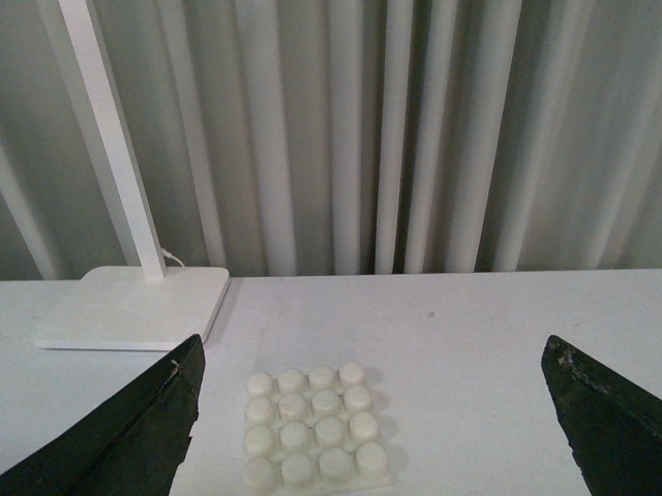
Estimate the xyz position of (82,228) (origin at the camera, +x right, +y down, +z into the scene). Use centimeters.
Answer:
(-40.2, -3.9, 65.9)

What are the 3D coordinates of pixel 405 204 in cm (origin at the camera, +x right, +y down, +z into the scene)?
(11.2, -7.4, 62.2)

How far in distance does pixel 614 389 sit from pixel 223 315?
20.49 inches

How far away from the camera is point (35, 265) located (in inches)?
26.71

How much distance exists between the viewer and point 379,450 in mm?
365

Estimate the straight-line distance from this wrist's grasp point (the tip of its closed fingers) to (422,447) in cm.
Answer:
32.3

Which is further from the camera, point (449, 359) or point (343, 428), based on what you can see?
point (449, 359)

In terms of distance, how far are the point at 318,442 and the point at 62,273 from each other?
55.2 cm

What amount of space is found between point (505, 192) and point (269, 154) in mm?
343

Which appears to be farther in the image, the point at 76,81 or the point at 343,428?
the point at 76,81

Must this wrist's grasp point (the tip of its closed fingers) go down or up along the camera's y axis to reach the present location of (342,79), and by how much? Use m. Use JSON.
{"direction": "up", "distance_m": 0.241}

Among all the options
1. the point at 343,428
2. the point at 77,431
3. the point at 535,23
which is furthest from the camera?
the point at 535,23

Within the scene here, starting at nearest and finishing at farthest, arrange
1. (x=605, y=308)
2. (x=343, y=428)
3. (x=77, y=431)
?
(x=77, y=431)
(x=343, y=428)
(x=605, y=308)

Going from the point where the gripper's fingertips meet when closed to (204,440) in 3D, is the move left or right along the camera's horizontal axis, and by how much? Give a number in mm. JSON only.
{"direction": "left", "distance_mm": 127}

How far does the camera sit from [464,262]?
0.637 metres

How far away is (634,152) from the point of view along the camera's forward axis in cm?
55.5

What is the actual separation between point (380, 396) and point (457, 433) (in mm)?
83

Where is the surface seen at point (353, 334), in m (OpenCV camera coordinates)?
(0.027, 0.102, 0.517)

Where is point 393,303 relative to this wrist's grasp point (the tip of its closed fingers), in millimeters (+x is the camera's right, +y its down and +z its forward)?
(79, 48, 475)

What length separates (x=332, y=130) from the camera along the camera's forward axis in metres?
0.559

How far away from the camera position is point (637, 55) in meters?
0.513

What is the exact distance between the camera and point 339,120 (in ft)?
1.779

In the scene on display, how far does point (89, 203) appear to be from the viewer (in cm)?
63.5

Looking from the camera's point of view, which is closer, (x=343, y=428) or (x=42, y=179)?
(x=343, y=428)

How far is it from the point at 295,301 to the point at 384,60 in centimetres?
34.2

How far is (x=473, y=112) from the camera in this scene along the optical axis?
526 mm

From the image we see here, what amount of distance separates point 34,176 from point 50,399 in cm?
35.9
